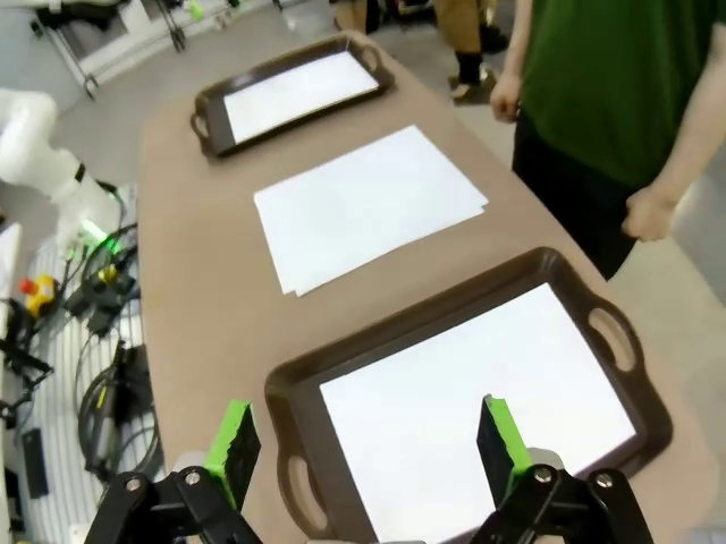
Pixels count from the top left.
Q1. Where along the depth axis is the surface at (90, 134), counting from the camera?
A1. about 2943 millimeters

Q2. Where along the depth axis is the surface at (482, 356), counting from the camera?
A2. about 438 millimeters

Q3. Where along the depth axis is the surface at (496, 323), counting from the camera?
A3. about 454 millimeters

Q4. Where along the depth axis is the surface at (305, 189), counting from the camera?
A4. about 628 millimeters

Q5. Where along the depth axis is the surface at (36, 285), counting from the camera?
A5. about 762 millimeters

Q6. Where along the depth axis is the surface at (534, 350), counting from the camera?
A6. about 429 millimeters

